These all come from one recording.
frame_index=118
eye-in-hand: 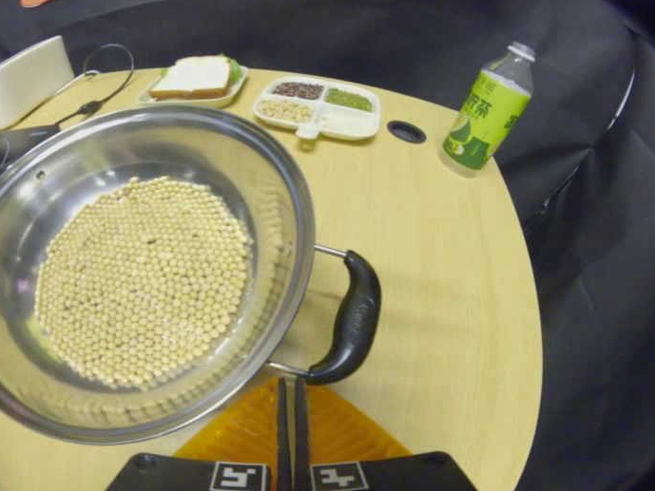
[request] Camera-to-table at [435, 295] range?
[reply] 9.5 inches.
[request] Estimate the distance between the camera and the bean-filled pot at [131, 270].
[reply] 7.5 inches.
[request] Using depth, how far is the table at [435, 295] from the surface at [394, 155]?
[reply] 7.8 inches.
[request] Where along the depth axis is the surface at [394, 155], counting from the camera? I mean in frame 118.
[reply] 13.7 inches.
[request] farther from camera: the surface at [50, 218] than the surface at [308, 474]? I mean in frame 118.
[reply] Yep.
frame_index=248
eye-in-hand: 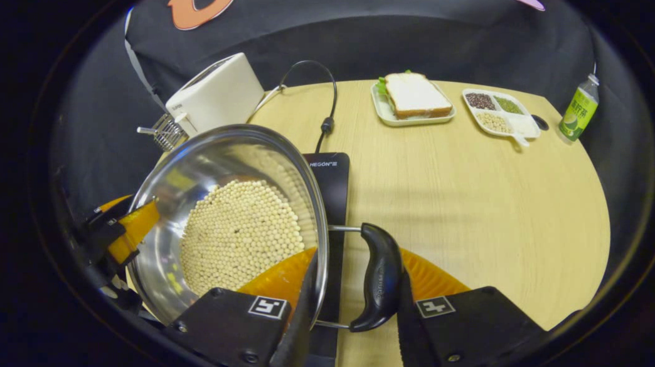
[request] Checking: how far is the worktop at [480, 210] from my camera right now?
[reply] 8.2 inches.
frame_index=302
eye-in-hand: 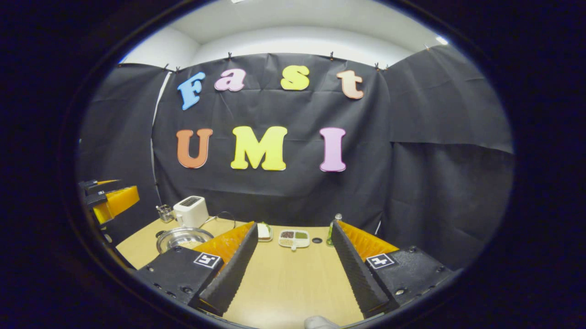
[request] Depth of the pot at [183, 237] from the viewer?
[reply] 18.0 inches.
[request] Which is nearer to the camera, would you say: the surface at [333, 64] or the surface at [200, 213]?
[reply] The surface at [200, 213].
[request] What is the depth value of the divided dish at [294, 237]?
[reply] 27.1 inches.
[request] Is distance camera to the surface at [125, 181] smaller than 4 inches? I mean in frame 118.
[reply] Nope.
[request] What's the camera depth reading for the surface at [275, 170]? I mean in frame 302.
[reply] 36.7 inches.
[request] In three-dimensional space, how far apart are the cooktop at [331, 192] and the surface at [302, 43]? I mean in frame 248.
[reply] 20.2 inches.
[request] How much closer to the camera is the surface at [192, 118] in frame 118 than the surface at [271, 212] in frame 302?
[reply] 29.1 inches.
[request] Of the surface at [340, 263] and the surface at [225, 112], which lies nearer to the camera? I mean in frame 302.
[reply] The surface at [340, 263].
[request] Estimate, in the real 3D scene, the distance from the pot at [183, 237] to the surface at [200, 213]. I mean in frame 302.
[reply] 10.5 inches.
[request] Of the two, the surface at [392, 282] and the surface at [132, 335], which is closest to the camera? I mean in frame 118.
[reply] The surface at [132, 335].
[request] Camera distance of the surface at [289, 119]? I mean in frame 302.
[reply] 36.2 inches.
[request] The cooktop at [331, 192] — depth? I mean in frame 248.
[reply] 8.7 inches.
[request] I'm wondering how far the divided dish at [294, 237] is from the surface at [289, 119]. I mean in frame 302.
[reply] 31.8 inches.
